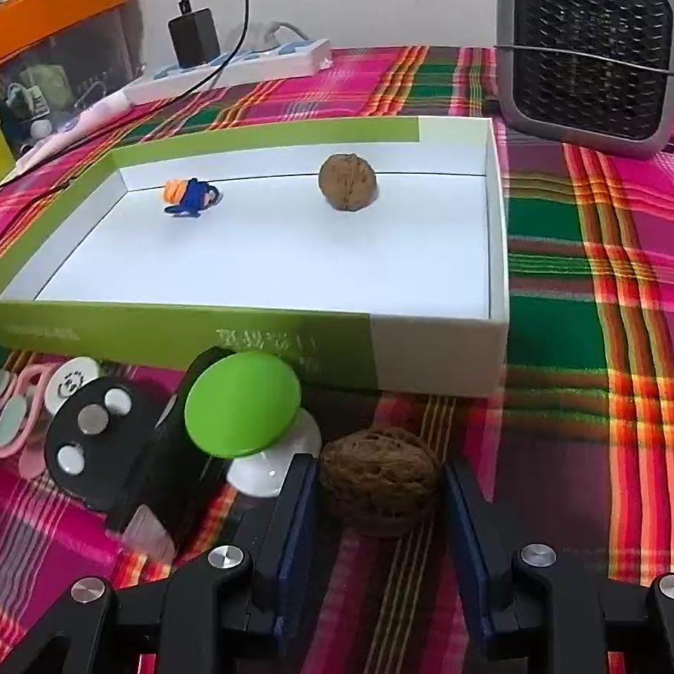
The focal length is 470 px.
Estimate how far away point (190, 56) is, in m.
0.420
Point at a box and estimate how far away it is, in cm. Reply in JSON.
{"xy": [258, 335], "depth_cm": 13.9}
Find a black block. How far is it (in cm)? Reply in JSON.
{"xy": [106, 449], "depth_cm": 12.9}
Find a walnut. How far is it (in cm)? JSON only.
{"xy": [381, 482], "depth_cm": 10.7}
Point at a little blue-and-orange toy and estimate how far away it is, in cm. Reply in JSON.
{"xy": [190, 196], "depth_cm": 23.0}
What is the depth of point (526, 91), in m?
0.239
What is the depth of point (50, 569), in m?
0.117
